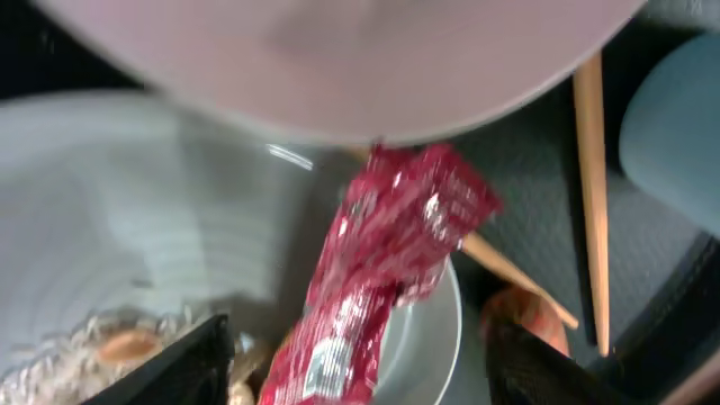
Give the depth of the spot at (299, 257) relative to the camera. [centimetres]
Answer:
about 12.6 cm
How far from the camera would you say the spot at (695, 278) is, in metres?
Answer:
about 0.177 m
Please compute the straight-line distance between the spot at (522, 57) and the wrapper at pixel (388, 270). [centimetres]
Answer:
about 5.3 cm
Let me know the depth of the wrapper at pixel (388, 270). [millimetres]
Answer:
about 86 mm
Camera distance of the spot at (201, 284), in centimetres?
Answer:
about 12.2 cm
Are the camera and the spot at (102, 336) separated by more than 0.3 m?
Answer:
no
